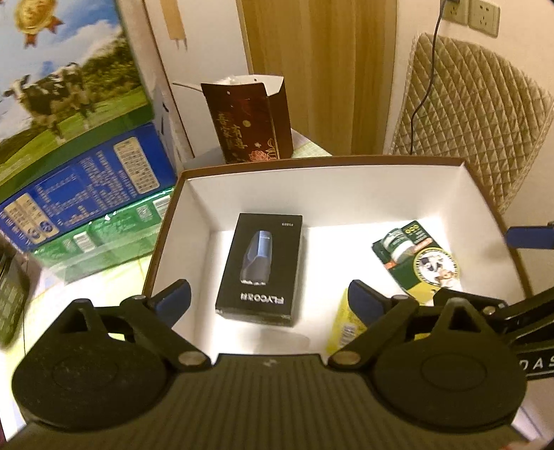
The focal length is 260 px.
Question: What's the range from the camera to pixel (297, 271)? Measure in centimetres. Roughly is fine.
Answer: Approximately 28cm.

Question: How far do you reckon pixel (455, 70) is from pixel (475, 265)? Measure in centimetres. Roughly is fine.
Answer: Around 52cm.

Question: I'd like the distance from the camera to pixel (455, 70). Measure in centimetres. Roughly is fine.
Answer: It's 46cm away.

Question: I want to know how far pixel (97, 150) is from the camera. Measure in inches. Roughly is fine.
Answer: That's 9in.

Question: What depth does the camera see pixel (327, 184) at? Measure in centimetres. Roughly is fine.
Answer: The camera is 29cm from pixel (327, 184).

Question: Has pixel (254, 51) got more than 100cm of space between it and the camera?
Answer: No

